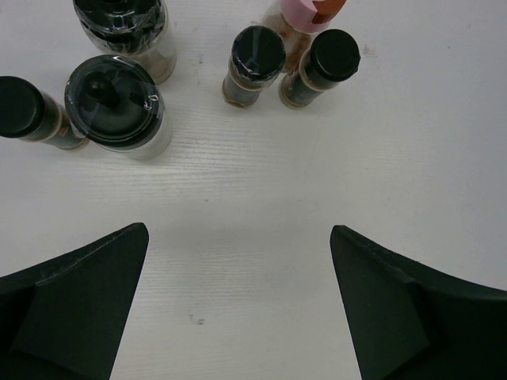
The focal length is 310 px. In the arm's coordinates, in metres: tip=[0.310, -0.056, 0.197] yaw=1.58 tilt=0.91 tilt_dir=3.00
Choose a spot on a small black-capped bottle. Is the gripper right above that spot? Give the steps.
Small black-capped bottle: pixel (20, 107)
Going straight down, the gripper lands at: (211, 212)
Offset right in the picture ~ -0.133 m
Offset up in the picture ~ 0.074 m
Picture right, in the arm's axes = (cos(yaw), sin(yaw)) = (cos(1.58), sin(1.58)) = (-0.009, 1.000)
Picture up, in the arm's axes = (-sin(yaw), cos(yaw)) = (-1.000, -0.009)
Move = offset right * picture right + offset up * picture up = -0.133 * (-0.009, 1.000) + 0.074 * (-1.000, -0.009) = (-0.073, -0.134) m
Goal = tip + move = (0.310, -0.056) + (-0.073, -0.134) = (0.237, -0.190) m
Length of the move = sqrt((-0.073)**2 + (-0.134)**2) = 0.153 m
Lined up (within 0.02 m)? 0.153 >= 0.02, so no
